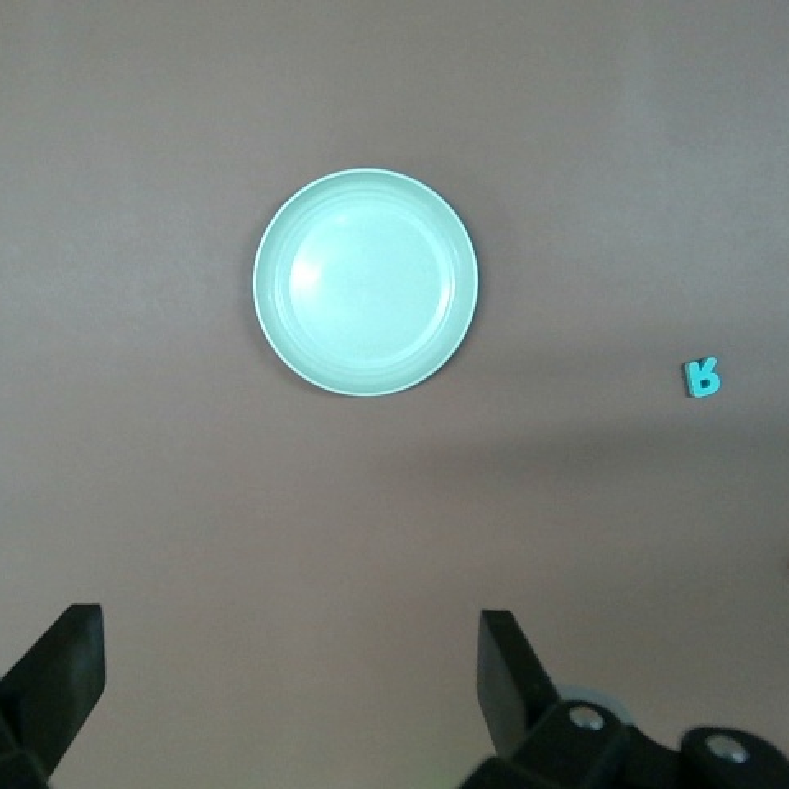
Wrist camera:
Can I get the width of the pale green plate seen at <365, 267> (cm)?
19.8 cm

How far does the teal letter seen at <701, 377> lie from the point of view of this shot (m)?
0.591 m

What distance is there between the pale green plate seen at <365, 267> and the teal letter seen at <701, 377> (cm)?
33.0 cm

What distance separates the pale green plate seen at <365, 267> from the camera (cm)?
58.2 cm

